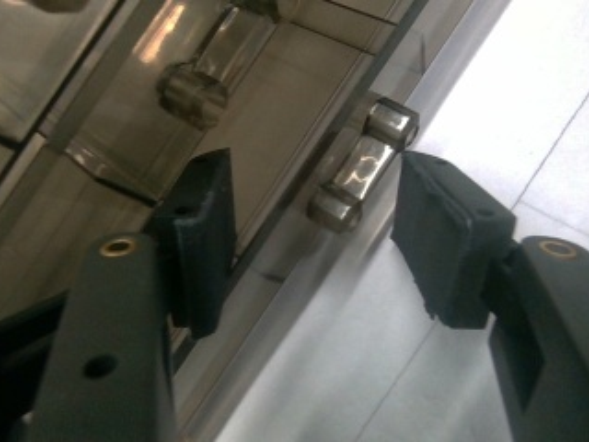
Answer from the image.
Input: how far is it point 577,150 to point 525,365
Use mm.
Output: approximately 62 millimetres
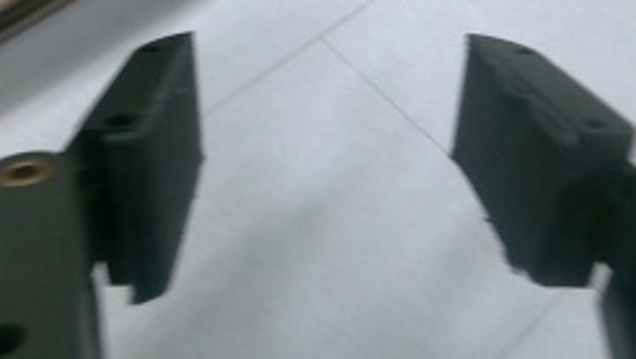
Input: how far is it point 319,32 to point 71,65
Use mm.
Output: approximately 72 millimetres
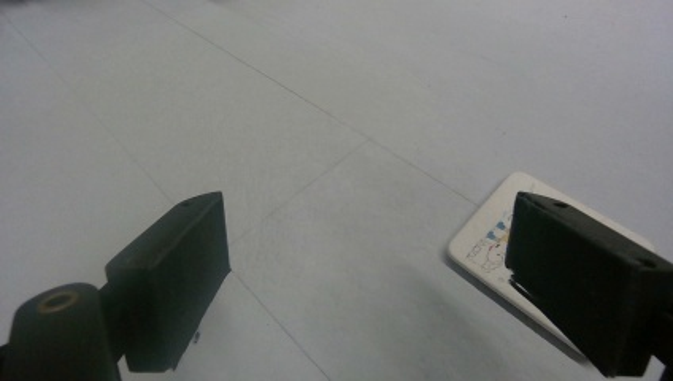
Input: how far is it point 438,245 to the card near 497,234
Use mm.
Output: approximately 23 millimetres
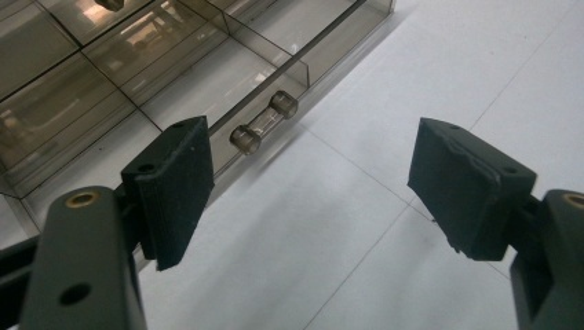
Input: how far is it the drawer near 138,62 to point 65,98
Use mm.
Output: approximately 47 millimetres
